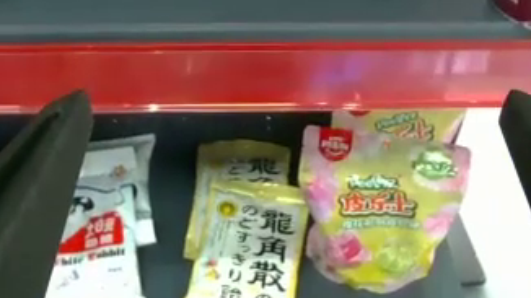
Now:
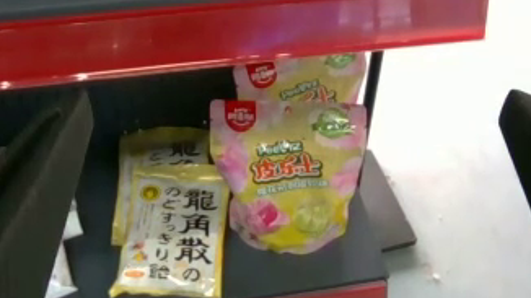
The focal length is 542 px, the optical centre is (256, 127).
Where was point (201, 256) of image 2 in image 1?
[274, 282]
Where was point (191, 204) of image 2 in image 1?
[268, 225]
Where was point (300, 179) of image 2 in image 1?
[390, 217]
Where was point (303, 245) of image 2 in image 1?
[383, 284]
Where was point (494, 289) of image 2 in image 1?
out of view
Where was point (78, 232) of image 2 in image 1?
[152, 240]
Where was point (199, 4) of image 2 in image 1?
[336, 42]
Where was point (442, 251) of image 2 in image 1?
[513, 296]
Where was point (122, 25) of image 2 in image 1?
[253, 58]
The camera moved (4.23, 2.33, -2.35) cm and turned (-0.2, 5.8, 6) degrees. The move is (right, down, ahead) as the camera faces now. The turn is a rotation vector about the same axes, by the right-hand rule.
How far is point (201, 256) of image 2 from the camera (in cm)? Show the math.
Same point in image 1: (274, 282)
Lens distortion: small
Without the rotation = (274, 282) rotated by (0.2, -5.8, -6) degrees = (235, 280)
Disparity in x = 235 − 201 = 34 px
Pixels from centre = 235 − 256 = -21 px
Depth = (focal length × move right − pixels from centre × move ahead) ÷ disparity = (542 × 4.23 − (-21) × (-2.35)) ÷ 34 = (2292.66 − 49.35) ÷ 34 = 2243.31 ÷ 34 = 66.0 cm
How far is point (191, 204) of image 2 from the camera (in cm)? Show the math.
Same point in image 1: (268, 225)
Lens distortion: small
Without the rotation = (268, 225) rotated by (0.2, -5.8, -6) degrees = (223, 224)
Disparity in x = 223 − 191 = 32 px
Pixels from centre = 223 − 256 = -33 px
Depth = (focal length × move right − pixels from centre × move ahead) ÷ disparity = (542 × 4.23 − (-33) × (-2.35)) ÷ 32 = (2292.66 − 77.55) ÷ 32 = 2215.11 ÷ 32 = 69.2 cm
